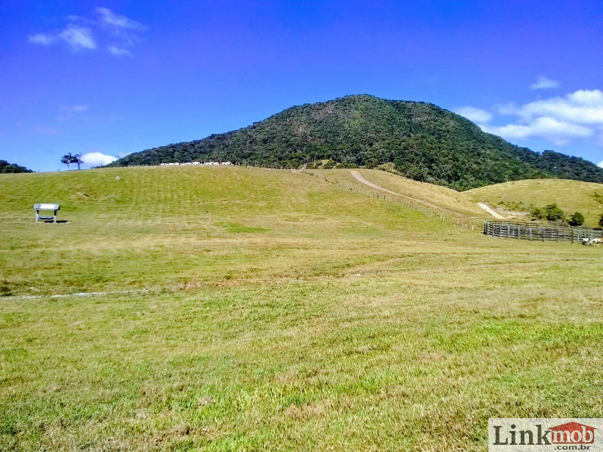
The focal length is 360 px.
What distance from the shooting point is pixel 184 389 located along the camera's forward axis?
6.75m

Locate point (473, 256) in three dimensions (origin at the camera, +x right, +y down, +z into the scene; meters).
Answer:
(12.86, 2.27, 26.75)

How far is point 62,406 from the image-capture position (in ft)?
20.5

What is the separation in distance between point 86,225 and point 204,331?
33.9m

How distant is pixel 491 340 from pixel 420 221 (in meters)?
46.0

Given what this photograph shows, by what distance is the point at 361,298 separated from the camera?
13711mm

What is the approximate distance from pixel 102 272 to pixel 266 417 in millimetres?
18280

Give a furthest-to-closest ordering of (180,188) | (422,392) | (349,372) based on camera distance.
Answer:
1. (180,188)
2. (349,372)
3. (422,392)

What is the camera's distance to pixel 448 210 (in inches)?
2569

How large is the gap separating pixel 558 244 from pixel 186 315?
4140 centimetres

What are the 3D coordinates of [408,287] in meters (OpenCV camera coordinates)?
(4.57, 2.64, 15.27)

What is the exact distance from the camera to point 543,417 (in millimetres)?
4797

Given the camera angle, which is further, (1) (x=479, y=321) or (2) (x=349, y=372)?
(1) (x=479, y=321)

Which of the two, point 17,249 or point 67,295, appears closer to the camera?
point 67,295

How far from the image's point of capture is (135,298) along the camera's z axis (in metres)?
15.2

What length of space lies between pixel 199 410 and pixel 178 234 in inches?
1253

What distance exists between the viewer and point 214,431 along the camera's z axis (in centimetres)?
530

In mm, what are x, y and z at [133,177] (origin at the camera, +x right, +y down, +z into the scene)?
(-32157, -9246, 68562)

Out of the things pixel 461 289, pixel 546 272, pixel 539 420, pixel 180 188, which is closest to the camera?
pixel 539 420

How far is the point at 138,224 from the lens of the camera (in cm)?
4038

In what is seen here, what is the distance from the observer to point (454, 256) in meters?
26.7

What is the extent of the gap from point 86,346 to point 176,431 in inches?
222

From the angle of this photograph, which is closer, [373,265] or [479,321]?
[479,321]
